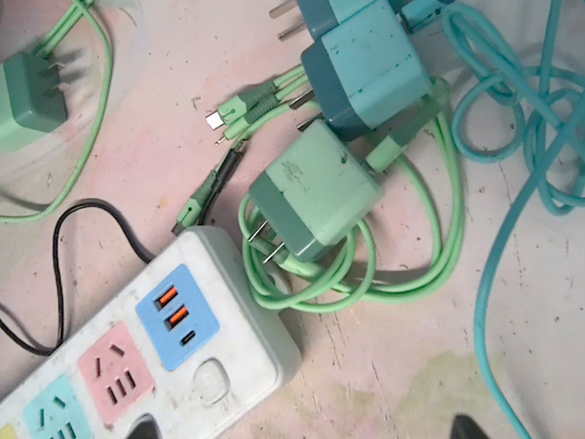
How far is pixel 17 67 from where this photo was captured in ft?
0.88

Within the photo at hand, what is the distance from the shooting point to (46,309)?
0.938ft

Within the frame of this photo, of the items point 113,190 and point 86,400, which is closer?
point 86,400

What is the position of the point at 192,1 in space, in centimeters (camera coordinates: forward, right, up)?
(26.0, -5.7, 11.8)

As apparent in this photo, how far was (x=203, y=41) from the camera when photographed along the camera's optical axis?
256 millimetres

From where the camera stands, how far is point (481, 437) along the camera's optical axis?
9.0 centimetres

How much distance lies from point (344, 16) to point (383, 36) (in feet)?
0.08

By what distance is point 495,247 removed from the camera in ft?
0.53

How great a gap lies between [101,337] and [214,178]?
91 mm

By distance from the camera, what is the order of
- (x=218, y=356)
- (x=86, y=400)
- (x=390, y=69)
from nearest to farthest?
1. (x=390, y=69)
2. (x=218, y=356)
3. (x=86, y=400)

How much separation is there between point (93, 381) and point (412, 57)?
20.3cm

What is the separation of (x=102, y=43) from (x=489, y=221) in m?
0.24

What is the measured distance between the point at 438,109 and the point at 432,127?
0.075ft

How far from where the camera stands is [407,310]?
0.703 ft

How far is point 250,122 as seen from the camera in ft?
0.78

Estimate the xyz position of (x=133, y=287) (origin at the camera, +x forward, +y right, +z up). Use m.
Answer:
(0.229, -0.076, -0.030)

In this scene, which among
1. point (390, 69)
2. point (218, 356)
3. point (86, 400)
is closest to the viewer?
point (390, 69)

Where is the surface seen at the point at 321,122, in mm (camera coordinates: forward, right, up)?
(197, 13, 39)

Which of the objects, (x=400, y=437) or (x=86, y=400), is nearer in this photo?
(x=400, y=437)

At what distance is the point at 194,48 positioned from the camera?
25.8cm

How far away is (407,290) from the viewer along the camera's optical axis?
0.687 feet

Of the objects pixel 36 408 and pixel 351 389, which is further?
pixel 36 408

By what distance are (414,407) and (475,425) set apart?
2.5 centimetres
